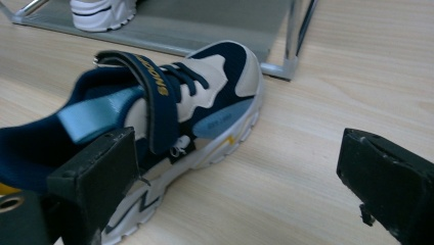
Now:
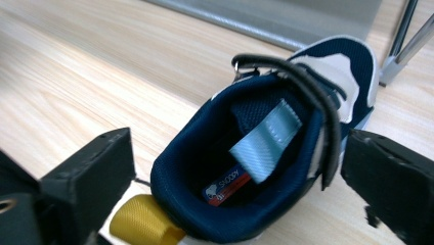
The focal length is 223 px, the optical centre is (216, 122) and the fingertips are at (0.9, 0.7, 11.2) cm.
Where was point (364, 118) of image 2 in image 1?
[234, 106]
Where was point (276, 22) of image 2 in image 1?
[197, 41]
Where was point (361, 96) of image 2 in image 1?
[228, 86]
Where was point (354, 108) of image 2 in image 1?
[218, 96]
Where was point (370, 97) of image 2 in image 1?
[239, 87]
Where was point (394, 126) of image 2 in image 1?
[297, 113]
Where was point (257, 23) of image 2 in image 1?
[180, 44]
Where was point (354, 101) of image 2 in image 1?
[219, 90]
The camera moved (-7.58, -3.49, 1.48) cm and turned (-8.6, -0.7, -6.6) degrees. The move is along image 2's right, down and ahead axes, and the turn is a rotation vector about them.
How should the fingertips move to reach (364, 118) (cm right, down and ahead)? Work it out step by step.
In image 1: (234, 106)
Lens distortion: small
With the camera's turn undone = (234, 106) rotated by (8.6, 0.7, 6.6) degrees = (241, 74)
Disparity in x = 241 - 364 = -123 px
Pixels from centre = 241 - 216 = 25 px
Depth = (focal length × move right - pixels from centre × move ahead) / disparity = (223 × (-7.58) - 25 × 1.48) / (-123) = (-1690.34 - 37) / (-123) = -1727.34 / (-123) = 14.0 cm
Right of the camera ≈ 9.4 cm
Down from the camera ≈ -0.2 cm
Offset = (right, down, depth) - fingertips = (9.4, -0.2, 14.0) - (0.9, 0.7, 11.2) = (8.5, -0.9, 2.8) cm
Between the fingers? no
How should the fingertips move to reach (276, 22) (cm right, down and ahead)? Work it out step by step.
In image 1: (197, 41)
Lens distortion: small
With the camera's turn undone = (197, 41) rotated by (8.6, 0.7, 6.6) degrees = (211, -1)
Disparity in x = 211 - 276 = -65 px
Pixels from centre = 211 - 216 = -5 px
Depth = (focal length × move right - pixels from centre × move ahead) / disparity = (223 × (-7.58) - (-5) × 1.48) / (-65) = (-1690.34 - (-7.4)) / (-65) = -1682.94 / (-65) = 25.9 cm
Right of the camera = (x - centre x) × depth / focal length = (276 - 216) × 25.9 / 223 = 7.0 cm
Down from the camera = (y - centre y) × depth / focal length = (22 - 122) × 25.9 / 223 = -11.6 cm
Offset = (right, down, depth) - fingertips = (7.0, -11.6, 25.9) - (0.9, 0.7, 11.2) = (6.1, -12.3, 14.7) cm
Between the fingers? no
